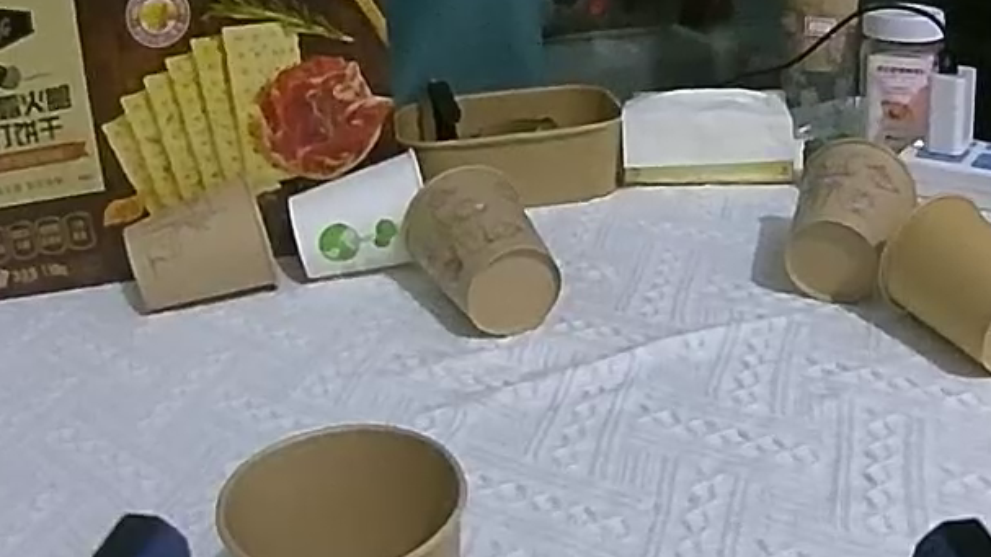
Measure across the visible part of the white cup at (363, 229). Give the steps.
True span: about 6.2 cm
Edges: (349, 173), (373, 268)
Span in pixels = sqrt((373 - 349)^2 + (268 - 173)^2) = 98 px
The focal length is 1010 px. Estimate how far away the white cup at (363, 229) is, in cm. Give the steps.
Depth = focal length * true span / span in pixels = 1010 * 6.2 / 98 = 63.9 cm
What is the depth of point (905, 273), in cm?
51.6
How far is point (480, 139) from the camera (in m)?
0.726
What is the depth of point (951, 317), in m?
0.490
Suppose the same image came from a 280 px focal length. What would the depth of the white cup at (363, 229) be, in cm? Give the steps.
Depth = focal length * true span / span in pixels = 280 * 6.2 / 98 = 17.7 cm
